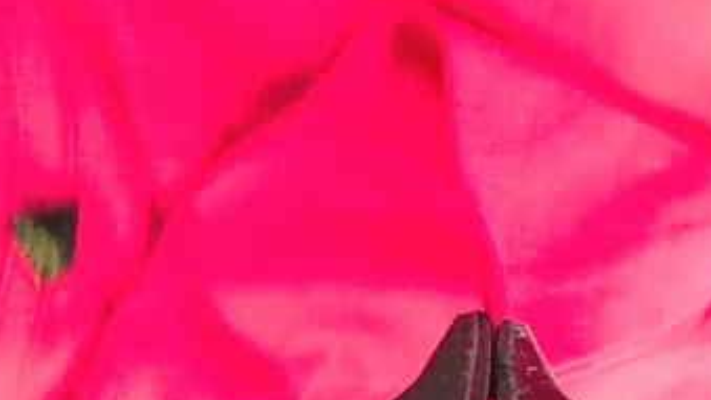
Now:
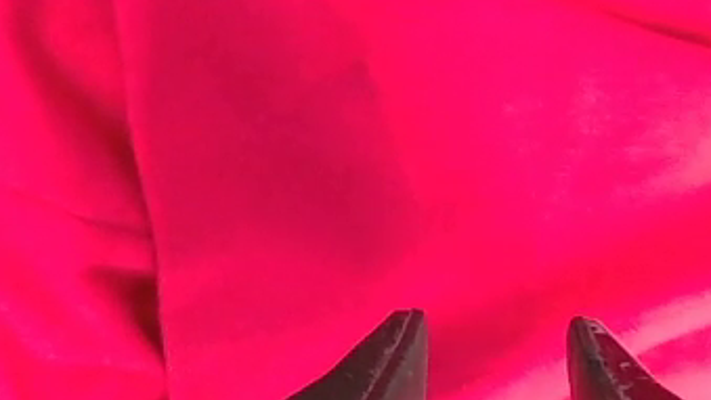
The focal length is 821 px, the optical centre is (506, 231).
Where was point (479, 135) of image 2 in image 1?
hidden
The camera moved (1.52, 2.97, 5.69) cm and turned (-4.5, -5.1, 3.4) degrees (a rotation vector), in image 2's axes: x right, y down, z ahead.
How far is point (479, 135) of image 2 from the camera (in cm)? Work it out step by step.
Same point in image 1: hidden, so can't triangulate
Depth by eye ≈ 15.1 cm
